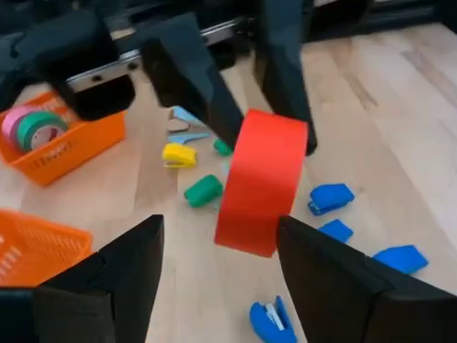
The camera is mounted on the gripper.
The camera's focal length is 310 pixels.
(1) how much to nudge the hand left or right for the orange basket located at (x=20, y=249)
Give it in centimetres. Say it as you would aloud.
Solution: eighteen centimetres to the left
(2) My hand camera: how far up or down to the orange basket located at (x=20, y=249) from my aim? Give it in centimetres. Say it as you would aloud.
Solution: twelve centimetres down
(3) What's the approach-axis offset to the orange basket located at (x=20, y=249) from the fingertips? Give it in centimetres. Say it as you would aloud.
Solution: sixteen centimetres
